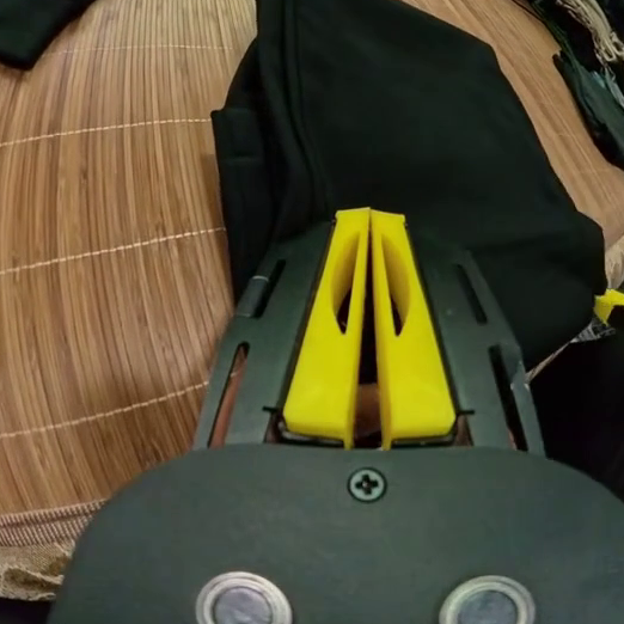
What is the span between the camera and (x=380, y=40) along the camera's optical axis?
0.599ft

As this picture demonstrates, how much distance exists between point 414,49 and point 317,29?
0.293 feet

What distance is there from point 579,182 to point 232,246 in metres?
0.465

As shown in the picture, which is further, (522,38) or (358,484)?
(522,38)

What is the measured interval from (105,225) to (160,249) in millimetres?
30

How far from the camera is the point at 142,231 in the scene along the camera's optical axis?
15.0 cm

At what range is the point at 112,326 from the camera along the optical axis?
0.138m

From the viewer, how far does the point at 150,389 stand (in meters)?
0.140

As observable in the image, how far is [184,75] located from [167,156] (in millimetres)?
64

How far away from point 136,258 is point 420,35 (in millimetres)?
260

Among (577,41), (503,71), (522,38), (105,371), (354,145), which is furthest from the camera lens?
(577,41)

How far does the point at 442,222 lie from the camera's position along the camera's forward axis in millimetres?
198

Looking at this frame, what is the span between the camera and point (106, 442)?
12.8 centimetres

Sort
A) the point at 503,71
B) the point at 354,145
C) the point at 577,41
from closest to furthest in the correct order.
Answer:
the point at 354,145
the point at 503,71
the point at 577,41

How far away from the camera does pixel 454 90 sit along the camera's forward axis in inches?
8.20

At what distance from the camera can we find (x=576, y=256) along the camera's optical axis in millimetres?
226

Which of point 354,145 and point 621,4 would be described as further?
point 621,4

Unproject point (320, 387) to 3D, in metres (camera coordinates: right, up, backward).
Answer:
(0.002, -0.016, -0.074)

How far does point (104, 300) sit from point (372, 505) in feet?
0.450

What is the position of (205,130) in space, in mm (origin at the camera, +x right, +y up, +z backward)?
(-64, 98, -170)

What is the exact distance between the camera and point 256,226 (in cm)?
14.3

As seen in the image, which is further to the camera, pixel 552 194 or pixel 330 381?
pixel 552 194

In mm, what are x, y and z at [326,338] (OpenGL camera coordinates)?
(3, -6, -82)
